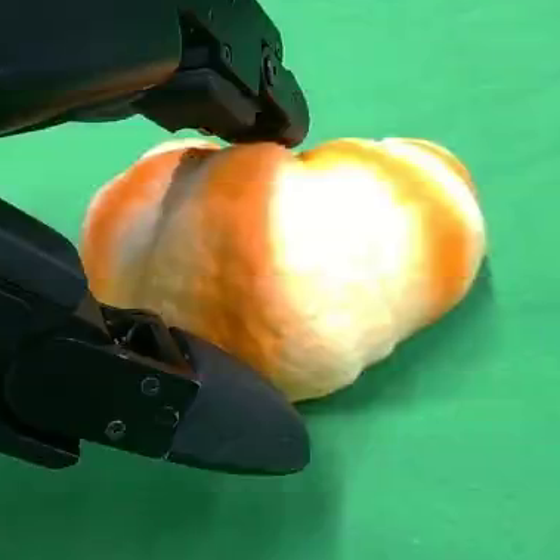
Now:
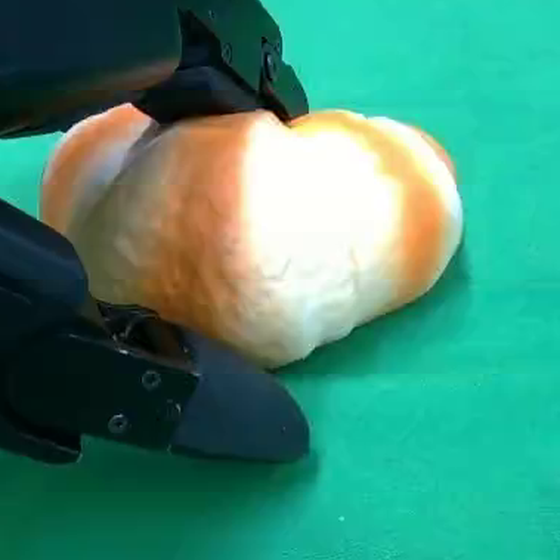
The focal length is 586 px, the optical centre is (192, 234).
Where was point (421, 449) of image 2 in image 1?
[469, 472]
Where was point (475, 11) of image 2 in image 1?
[468, 31]
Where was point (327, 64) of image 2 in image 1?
[330, 89]
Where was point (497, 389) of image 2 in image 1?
[535, 409]
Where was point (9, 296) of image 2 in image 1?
on the gripper
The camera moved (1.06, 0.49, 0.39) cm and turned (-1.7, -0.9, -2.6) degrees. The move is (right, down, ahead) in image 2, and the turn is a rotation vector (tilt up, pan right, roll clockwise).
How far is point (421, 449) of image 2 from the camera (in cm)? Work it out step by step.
Same point in image 1: (469, 472)
Lens distortion: small
Without the rotation = (469, 472) rotated by (1.7, 0.9, 2.6) degrees = (466, 466)
Parallax in x = 466 - 421 = 45 px
Pixels from centre = 466 - 192 = 274 px
Depth = (focal length * move right - pixels from centre * move ahead) / parallax = (586 * 1.06 - 274 * 0.39) / 45 = (621.16 - 106.86) / 45 = 514.3 / 45 = 11.4 cm
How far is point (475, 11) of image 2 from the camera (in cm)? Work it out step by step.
Same point in image 1: (468, 31)
Lens distortion: small
Without the rotation = (468, 31) rotated by (1.7, 0.9, 2.6) degrees = (492, 23)
Parallax in x = 492 - 475 = 17 px
Pixels from centre = 492 - 192 = 300 px
Depth = (focal length * move right - pixels from centre * move ahead) / parallax = (586 * 1.06 - 300 * 0.39) / 17 = (621.16 - 117) / 17 = 504.16 / 17 = 29.7 cm
